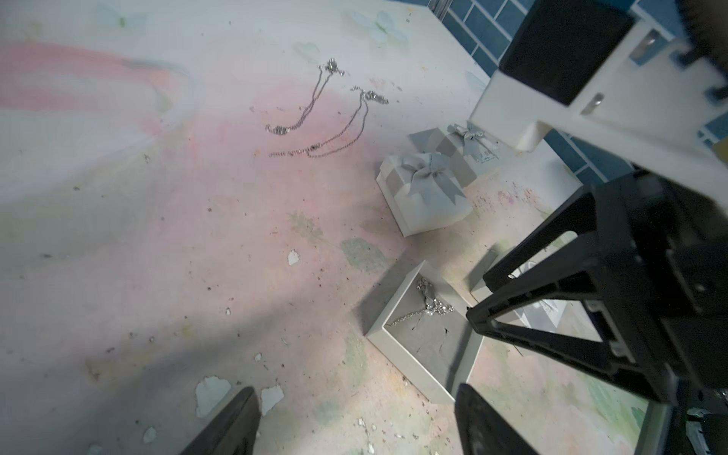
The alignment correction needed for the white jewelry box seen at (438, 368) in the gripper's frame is 3 inches to the right and 3 inches down.
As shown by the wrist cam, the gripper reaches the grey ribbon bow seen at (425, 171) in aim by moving up.
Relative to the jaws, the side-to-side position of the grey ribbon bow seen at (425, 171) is 3 inches to the right.
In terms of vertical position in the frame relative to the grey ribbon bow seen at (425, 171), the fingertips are further down.
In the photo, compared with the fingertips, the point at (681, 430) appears lower.
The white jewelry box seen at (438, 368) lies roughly 5 inches from the fingertips.
